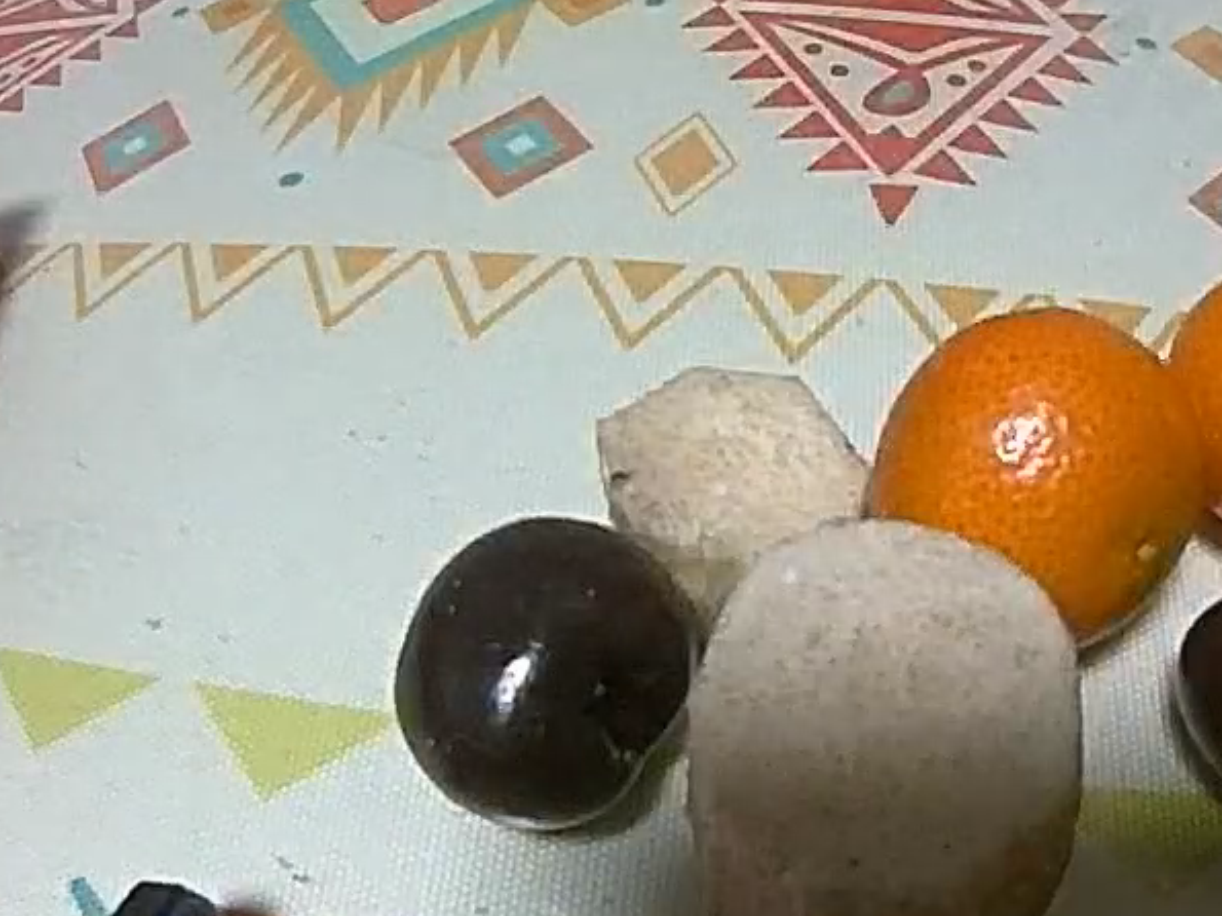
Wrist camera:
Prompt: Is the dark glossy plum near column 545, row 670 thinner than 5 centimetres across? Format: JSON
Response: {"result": true}

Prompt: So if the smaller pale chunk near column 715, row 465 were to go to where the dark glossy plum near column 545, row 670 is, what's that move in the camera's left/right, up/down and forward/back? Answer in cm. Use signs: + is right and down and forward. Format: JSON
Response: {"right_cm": -1.4, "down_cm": 1.9, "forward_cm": -1.6}

